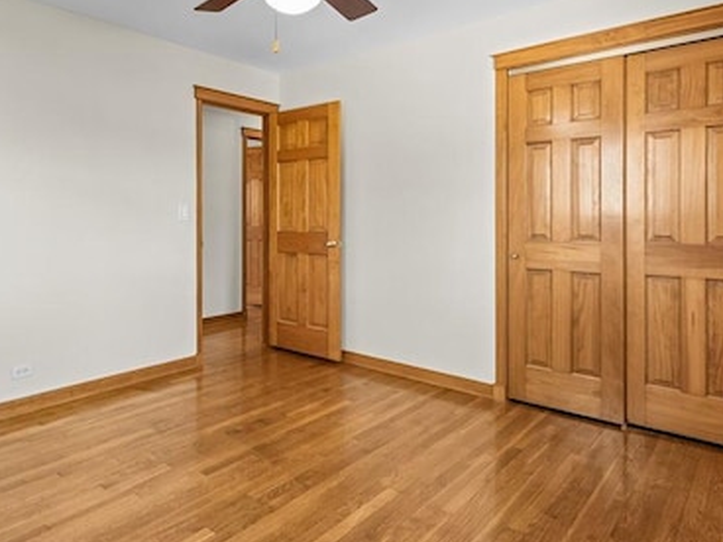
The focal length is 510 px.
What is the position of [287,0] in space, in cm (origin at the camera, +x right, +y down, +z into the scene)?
(-29, -105, 187)

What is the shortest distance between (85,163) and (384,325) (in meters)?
2.57

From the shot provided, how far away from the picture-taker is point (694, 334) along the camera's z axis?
3176mm

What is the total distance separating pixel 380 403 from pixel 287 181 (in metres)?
2.12

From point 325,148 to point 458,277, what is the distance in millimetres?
1529

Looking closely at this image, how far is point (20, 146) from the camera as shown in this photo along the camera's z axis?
9.32 ft

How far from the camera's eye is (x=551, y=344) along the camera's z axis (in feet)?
11.7

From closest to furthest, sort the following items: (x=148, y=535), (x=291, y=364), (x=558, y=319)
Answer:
(x=148, y=535)
(x=558, y=319)
(x=291, y=364)

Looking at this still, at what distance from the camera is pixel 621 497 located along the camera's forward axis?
8.46 ft

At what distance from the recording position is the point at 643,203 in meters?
3.22

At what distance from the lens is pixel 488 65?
11.8 feet

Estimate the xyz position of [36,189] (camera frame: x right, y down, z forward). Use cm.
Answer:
(-210, -52, 295)

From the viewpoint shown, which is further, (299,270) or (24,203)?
(299,270)

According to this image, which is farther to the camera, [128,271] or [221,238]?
[221,238]

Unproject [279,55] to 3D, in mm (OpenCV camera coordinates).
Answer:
(-720, -1859, 4178)

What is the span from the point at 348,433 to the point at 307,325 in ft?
5.32

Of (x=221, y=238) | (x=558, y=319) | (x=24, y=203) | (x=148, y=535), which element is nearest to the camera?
(x=148, y=535)

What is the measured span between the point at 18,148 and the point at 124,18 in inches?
45.4

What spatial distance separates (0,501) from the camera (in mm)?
2077

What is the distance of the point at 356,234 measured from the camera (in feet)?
14.3

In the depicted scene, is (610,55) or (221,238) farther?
(221,238)

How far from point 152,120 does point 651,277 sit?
3432 millimetres

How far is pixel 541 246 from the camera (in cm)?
354
